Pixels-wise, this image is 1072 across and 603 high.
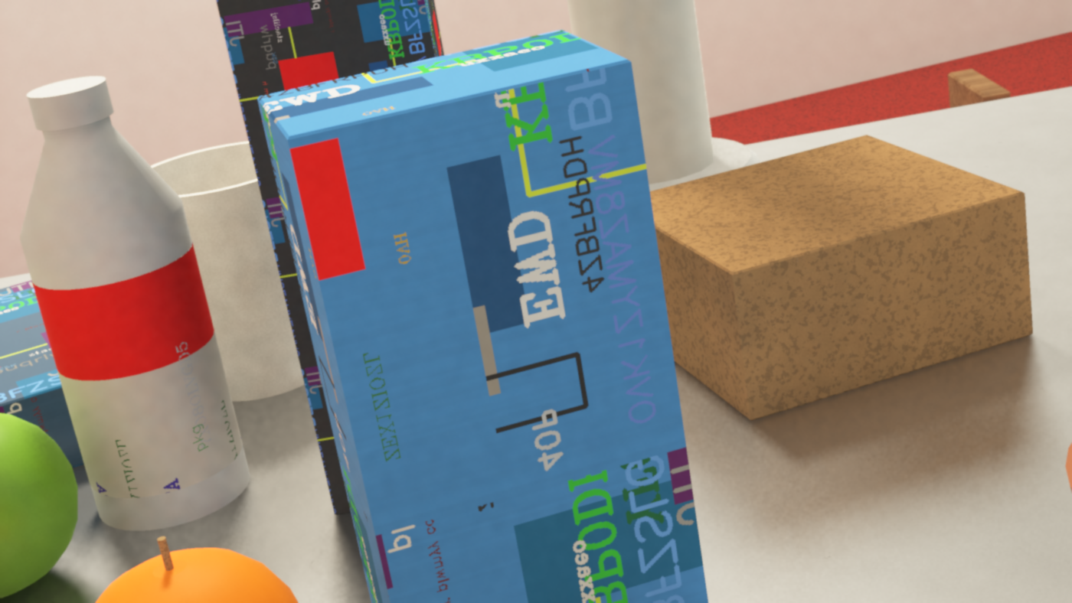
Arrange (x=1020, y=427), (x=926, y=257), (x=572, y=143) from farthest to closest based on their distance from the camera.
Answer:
(x=926, y=257) → (x=1020, y=427) → (x=572, y=143)

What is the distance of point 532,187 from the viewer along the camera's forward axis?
0.471 meters

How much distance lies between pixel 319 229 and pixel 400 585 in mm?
116

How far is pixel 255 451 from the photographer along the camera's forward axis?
709 mm

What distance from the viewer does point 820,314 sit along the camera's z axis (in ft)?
2.141

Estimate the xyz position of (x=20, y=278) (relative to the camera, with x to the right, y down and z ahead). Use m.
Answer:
(-0.324, -0.015, 1.017)

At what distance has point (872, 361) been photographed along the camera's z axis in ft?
2.189

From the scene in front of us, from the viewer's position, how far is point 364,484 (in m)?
0.483

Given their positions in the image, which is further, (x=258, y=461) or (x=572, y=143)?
(x=258, y=461)

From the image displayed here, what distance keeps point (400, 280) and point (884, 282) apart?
0.863ft

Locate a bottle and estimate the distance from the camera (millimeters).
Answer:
(127, 320), 622 millimeters

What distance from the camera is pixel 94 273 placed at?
61.4cm

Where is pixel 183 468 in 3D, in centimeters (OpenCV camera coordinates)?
(-14.1, 6.7, 64.6)

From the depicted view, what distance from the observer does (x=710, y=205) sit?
0.718 metres

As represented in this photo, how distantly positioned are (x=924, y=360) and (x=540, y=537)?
0.239 m

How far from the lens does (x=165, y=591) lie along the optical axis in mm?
468

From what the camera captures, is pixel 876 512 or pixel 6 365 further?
pixel 6 365

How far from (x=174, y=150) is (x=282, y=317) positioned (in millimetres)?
3356
